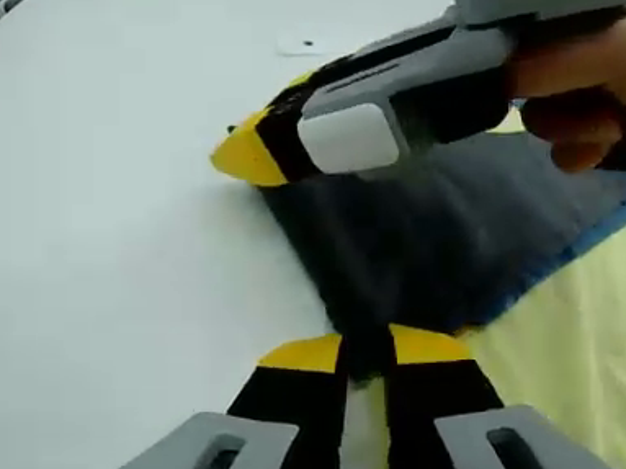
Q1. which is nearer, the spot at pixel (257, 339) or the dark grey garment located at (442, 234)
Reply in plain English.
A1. Measured from the camera, the closer of the spot at pixel (257, 339) and the dark grey garment located at (442, 234) is the spot at pixel (257, 339).

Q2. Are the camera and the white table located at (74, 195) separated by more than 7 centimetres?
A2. Yes

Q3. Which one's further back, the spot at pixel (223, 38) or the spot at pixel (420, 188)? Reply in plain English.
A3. Given the spot at pixel (223, 38) and the spot at pixel (420, 188), the farther one from the lens is the spot at pixel (223, 38).

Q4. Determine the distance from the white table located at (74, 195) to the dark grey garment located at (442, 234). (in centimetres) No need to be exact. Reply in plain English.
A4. The vector from the white table located at (74, 195) to the dark grey garment located at (442, 234) has a length of 20 centimetres.

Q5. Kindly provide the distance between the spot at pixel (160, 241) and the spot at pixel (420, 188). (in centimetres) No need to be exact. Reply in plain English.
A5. The actual distance between the spot at pixel (160, 241) and the spot at pixel (420, 188) is close to 14 centimetres.

